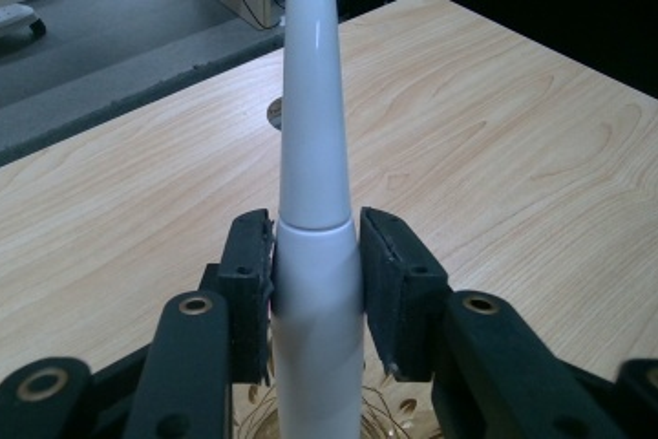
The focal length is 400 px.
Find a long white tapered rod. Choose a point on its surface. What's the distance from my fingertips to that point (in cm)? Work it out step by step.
Where the fingertips would meet: at (308, 246), depth: about 11.4 cm
Long white tapered rod: at (318, 293), depth: about 9.1 cm
Forward = object depth - fingertip depth = 9.1 - 11.4 = -2.3 cm
Right of the fingertips: about 0.1 cm
Down from the fingertips: about 0.9 cm
Total distance = sqrt(forward^2 + right^2 + down^2) = sqrt((-2.3)^2 + 0.1^2 + 0.9^2) = 2.5 cm
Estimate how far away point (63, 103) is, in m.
1.281
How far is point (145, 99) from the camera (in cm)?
129.2
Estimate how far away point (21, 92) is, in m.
1.318
